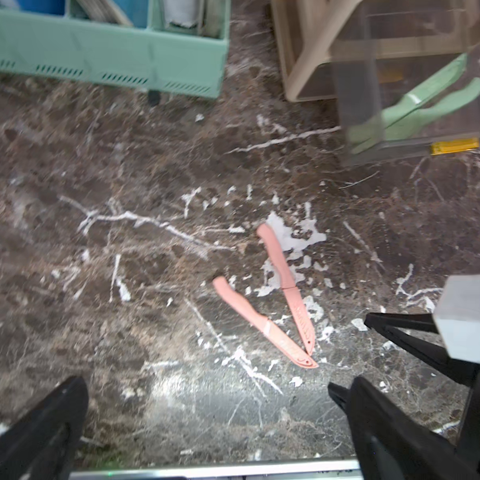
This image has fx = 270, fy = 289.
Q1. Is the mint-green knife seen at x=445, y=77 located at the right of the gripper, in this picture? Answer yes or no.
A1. yes

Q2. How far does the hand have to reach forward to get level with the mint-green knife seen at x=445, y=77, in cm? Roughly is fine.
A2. 29

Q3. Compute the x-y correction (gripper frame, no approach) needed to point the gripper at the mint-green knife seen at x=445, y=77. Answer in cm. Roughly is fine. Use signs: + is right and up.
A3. (26, 10)

